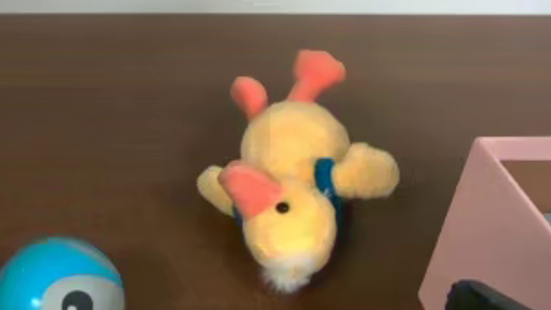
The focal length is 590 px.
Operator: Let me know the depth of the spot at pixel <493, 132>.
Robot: 488 millimetres
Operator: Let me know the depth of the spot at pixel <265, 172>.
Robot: 336 millimetres
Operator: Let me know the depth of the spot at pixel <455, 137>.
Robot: 474 millimetres
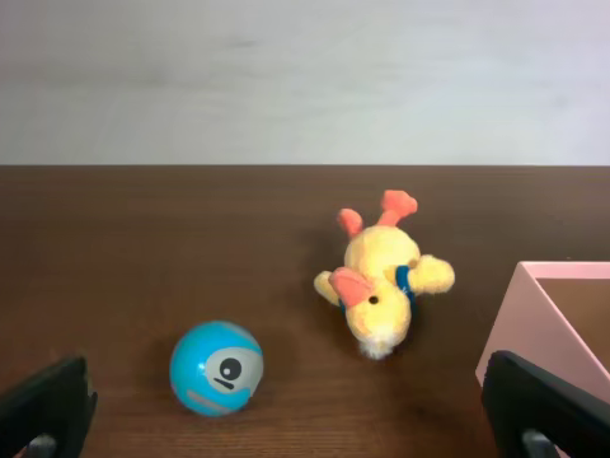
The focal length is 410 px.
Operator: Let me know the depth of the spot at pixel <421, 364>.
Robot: 312 millimetres
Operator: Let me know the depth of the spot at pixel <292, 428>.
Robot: 264 millimetres
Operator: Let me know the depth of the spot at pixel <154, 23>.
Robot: 511 millimetres
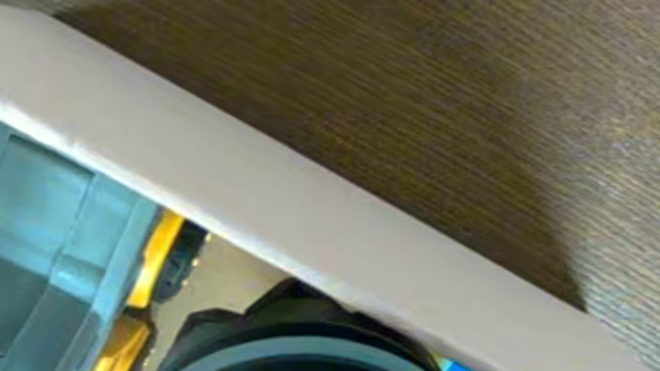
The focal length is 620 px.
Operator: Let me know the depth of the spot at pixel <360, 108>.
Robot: 182 millimetres
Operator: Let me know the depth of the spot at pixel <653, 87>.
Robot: 185 millimetres
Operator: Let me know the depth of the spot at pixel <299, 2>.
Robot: 176 millimetres
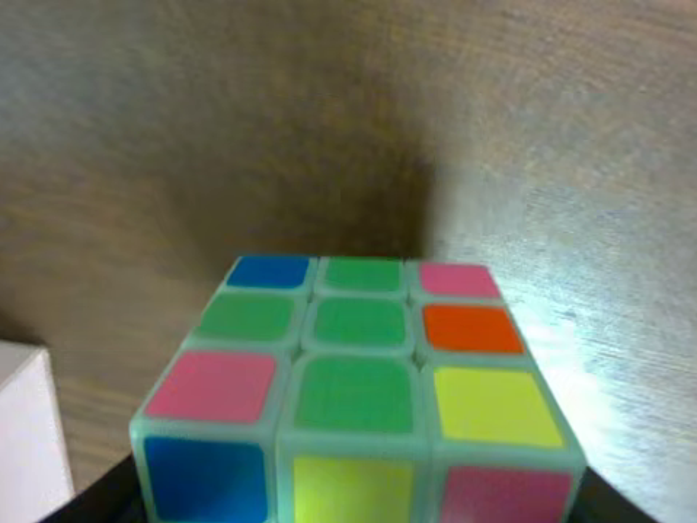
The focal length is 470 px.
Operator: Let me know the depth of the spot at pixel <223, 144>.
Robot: 118 millimetres
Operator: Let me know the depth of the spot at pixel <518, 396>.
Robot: 77 millimetres
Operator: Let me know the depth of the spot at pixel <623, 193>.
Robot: 117 millimetres
